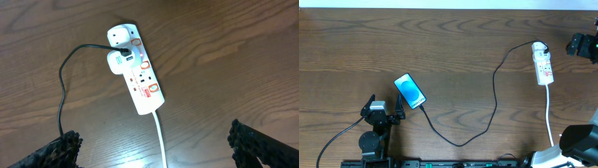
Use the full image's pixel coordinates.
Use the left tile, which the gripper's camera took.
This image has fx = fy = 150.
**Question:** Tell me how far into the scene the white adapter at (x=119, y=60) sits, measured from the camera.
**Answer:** about 30.3 cm

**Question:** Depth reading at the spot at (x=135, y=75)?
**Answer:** about 33.3 cm

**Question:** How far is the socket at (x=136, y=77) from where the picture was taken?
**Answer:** about 33.3 cm

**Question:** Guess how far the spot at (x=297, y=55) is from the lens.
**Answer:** about 34.5 cm

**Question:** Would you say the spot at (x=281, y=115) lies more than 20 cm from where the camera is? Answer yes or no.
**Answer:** yes

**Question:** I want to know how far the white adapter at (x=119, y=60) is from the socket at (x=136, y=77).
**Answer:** about 5.5 cm

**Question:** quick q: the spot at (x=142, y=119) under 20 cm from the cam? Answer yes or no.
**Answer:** no

